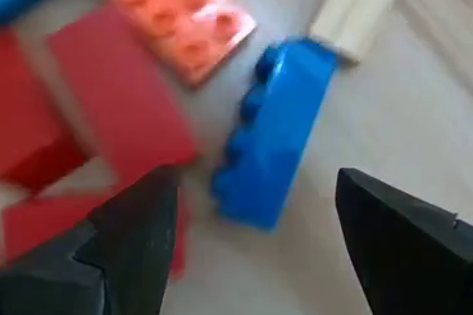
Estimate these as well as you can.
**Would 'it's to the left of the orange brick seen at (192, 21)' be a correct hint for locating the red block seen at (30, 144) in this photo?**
yes

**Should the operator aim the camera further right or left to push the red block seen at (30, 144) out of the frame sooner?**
right

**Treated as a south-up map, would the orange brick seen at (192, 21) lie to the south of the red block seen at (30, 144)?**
yes

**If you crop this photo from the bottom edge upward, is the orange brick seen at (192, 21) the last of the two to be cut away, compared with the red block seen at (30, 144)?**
yes

